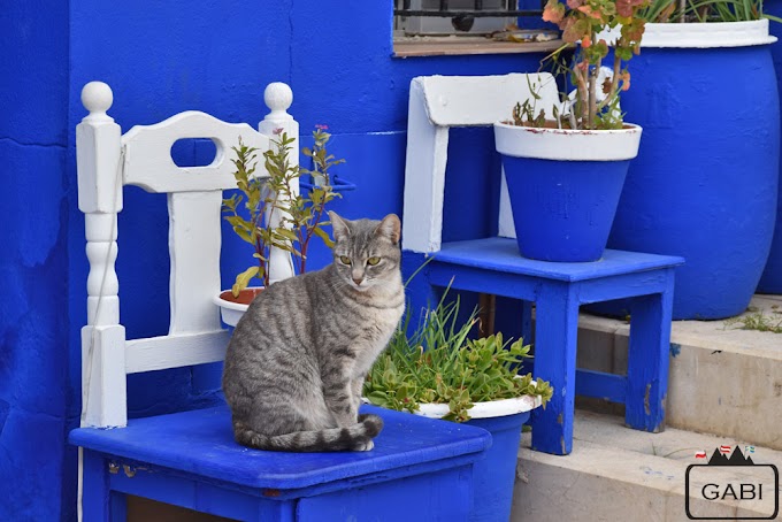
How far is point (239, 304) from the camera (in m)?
5.564
